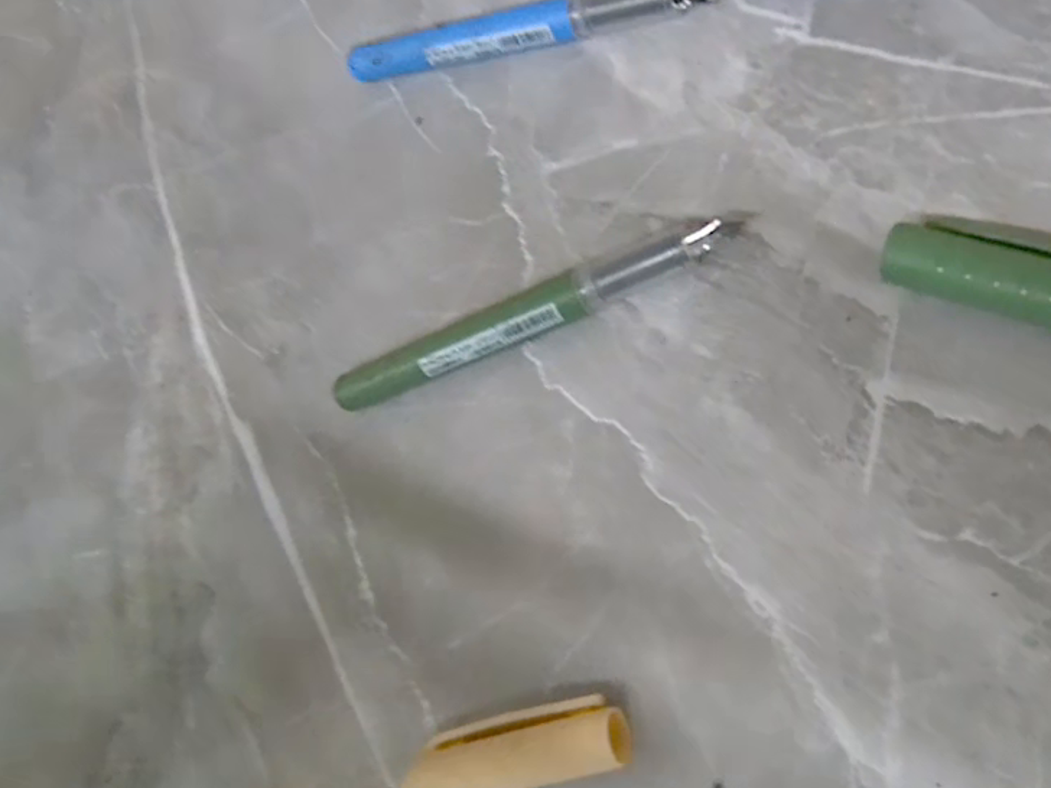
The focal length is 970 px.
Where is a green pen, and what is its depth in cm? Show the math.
Pixel: (607, 279)
Edges: (335, 400), (745, 218)
Size in the image = sqrt((745 - 335)^2 + (400 - 218)^2) = 449 px
True size ≈ 12.3 cm
Distance from the camera = focal length * true size / size in the image = 970 * 12.3 / 449 = 26.6 cm
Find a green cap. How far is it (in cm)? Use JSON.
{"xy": [1019, 273], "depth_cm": 20.6}
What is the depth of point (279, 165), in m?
0.32
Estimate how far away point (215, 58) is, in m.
0.34
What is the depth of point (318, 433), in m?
0.28
